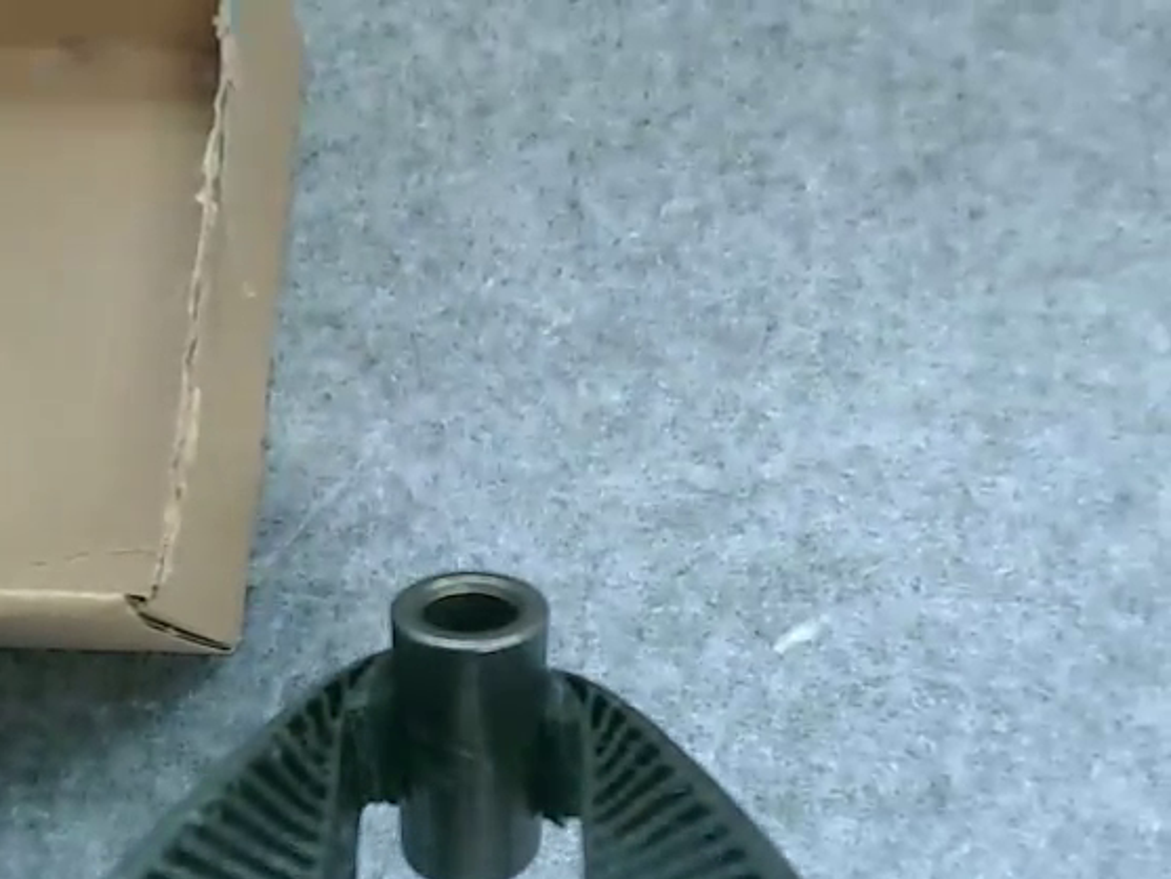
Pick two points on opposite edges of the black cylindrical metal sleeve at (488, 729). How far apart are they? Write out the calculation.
Real size ≈ 1.8 cm
Endpoints: (396, 735), (540, 726)
Size in pixels = sqrt((540 - 396)^2 + (735 - 726)^2) = 144 px
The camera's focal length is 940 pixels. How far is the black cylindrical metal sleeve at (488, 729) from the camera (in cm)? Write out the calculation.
Distance = focal length * real size / size in pixels = 940 * 1.8 / 144 = 11.8 cm
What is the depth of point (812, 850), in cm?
18.9
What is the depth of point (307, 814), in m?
0.10
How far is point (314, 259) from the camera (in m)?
0.22
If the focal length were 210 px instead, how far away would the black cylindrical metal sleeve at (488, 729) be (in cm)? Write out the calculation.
Distance = focal length * real size / size in pixels = 210 * 1.8 / 144 = 2.6 cm
